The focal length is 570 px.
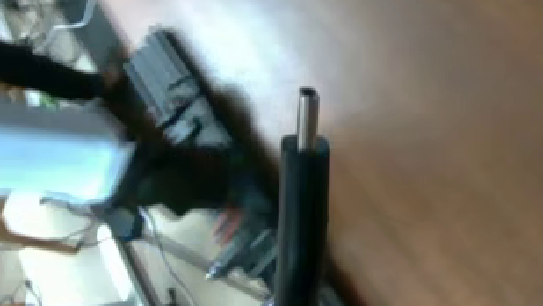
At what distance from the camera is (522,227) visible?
40.4 cm

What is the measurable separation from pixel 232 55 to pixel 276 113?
0.09m

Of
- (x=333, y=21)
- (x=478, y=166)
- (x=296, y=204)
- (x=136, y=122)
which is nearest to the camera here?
(x=296, y=204)

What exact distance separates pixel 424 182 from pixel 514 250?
8.5 cm

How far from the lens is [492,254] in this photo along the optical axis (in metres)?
0.42

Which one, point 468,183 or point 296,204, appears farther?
point 468,183

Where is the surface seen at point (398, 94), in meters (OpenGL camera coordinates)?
(0.106, 0.049, -0.470)

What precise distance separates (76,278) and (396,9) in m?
2.17

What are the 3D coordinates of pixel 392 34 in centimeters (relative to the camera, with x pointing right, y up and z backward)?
(10.3, 10.1, -47.6)

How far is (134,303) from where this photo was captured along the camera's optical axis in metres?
2.09

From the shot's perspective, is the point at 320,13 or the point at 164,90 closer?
the point at 320,13

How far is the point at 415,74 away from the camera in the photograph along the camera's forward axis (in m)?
0.46

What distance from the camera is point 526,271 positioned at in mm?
401

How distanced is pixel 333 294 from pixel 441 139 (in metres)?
0.16

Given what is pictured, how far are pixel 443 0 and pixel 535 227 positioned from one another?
0.19m

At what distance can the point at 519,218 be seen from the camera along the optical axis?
0.41 meters

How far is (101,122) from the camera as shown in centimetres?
43.5

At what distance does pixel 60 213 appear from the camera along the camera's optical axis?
2.39 meters

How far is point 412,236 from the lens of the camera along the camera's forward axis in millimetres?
459

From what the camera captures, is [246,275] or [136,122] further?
[246,275]

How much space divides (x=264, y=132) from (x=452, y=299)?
23.4 cm

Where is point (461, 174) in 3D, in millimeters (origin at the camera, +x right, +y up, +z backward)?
(147, -17, -434)

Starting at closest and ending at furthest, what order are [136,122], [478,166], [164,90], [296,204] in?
[296,204] → [478,166] → [136,122] → [164,90]
